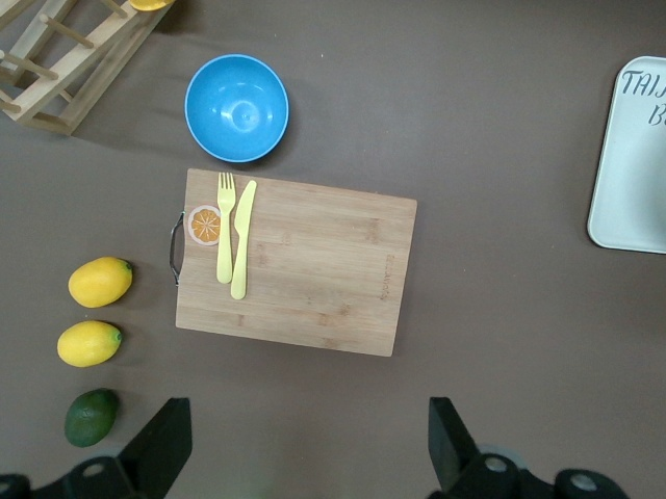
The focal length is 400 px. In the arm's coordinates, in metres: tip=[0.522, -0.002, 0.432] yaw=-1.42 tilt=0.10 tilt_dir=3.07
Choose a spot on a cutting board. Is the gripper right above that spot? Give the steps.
Cutting board: pixel (329, 248)
Where the gripper would land: (335, 244)
Gap right in the picture ≈ -0.009 m
Gap up in the picture ≈ -0.007 m
Picture right, in the arm's axes = (cos(yaw), sin(yaw)) = (cos(-1.42), sin(-1.42)) = (0.150, -0.989)
Picture up, in the arm's axes = (-sin(yaw), cos(yaw)) = (0.989, 0.150)
Move = gap right * picture right + gap up * picture up = -0.009 * (0.150, -0.989) + (-0.007) * (0.989, 0.150) = (-0.008, 0.008) m
Goal = tip + move = (0.522, -0.002) + (-0.008, 0.008) = (0.514, 0.006) m
Length of the move = sqrt((-0.008)^2 + 0.008^2) = 0.011 m
Lined up (within 0.02 m)? 0.011 < 0.02, so yes
